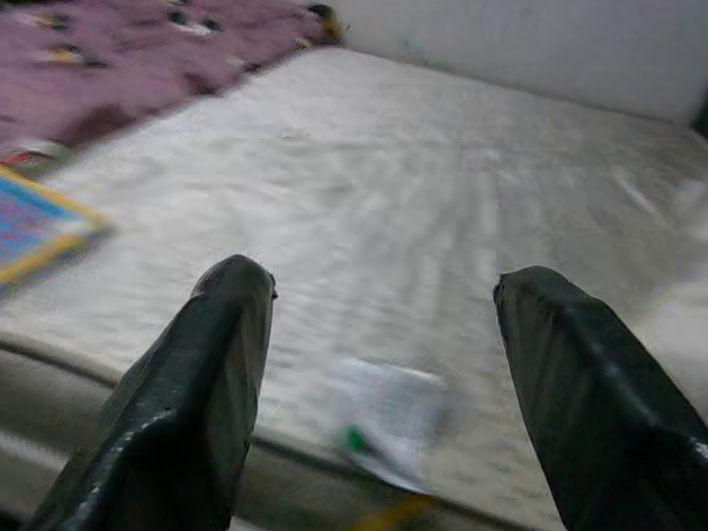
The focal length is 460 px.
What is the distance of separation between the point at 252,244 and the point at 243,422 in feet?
1.296

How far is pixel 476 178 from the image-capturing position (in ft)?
2.302

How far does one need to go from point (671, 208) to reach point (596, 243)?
10.42 inches

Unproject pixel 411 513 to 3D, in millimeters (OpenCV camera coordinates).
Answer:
(34, 148, 276)

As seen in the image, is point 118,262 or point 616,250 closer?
point 118,262

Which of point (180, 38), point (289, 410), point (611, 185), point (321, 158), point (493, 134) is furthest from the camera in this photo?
point (180, 38)

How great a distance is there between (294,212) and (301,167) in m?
0.128

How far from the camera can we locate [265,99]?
0.844m

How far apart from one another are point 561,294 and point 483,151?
2.564 feet

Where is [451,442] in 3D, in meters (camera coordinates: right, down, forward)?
(0.066, 0.119, 0.310)

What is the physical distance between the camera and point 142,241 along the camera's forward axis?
435mm

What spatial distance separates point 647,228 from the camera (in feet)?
2.173

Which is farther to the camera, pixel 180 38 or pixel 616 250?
pixel 180 38

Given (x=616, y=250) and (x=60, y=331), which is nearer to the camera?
(x=60, y=331)

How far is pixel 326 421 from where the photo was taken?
308mm

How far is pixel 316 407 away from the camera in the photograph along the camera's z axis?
1.033 feet

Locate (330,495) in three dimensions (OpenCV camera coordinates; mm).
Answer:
(-15, 141, 283)

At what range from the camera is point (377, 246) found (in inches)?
19.47

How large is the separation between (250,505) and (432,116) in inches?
32.10

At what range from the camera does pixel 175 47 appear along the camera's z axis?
0.947m

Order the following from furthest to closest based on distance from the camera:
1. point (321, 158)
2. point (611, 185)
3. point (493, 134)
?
point (493, 134) > point (611, 185) > point (321, 158)

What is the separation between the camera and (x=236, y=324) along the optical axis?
0.229 feet

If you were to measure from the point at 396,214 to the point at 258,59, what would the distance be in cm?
65.9
